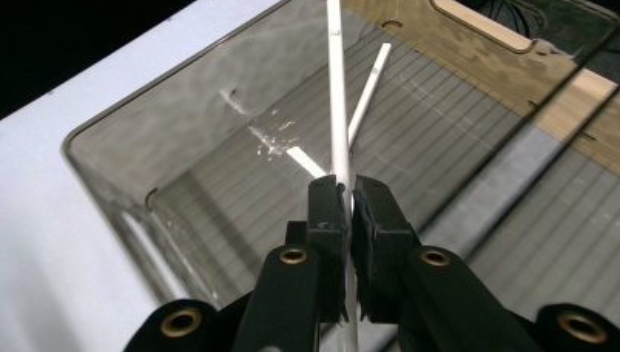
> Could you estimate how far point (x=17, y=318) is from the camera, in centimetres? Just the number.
20.9
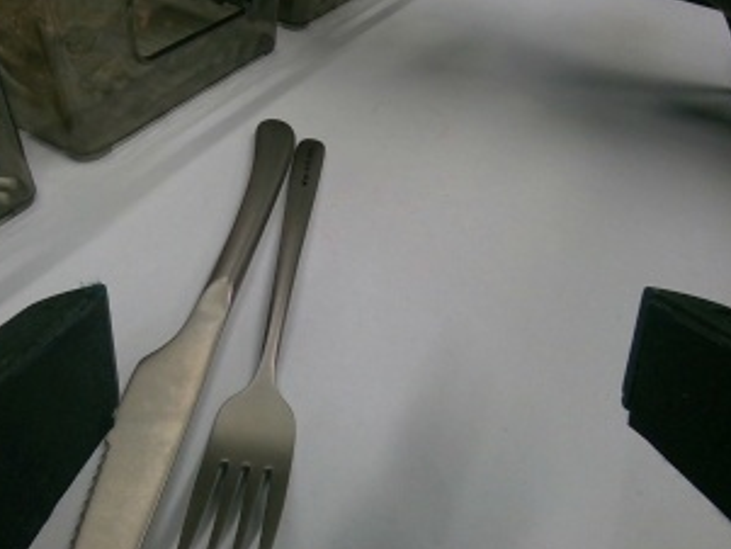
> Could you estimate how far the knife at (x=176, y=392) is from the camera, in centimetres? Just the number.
15.0
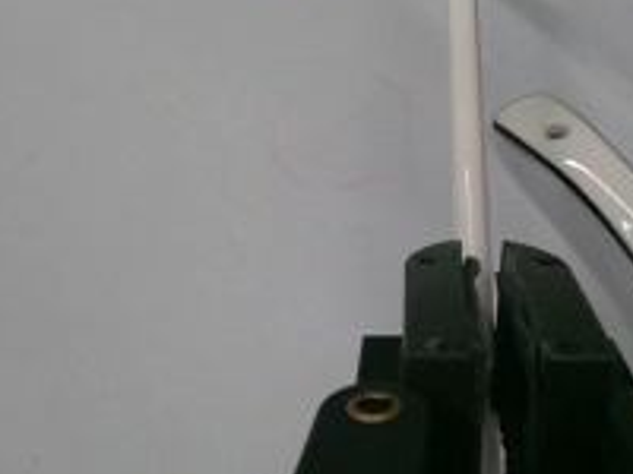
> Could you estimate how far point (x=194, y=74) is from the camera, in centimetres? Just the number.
21.3
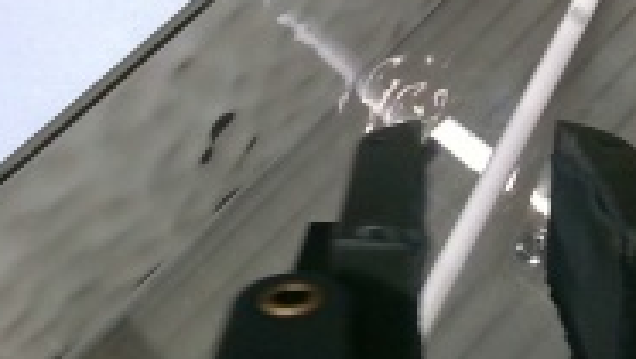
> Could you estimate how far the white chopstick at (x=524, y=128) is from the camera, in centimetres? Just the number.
20.9
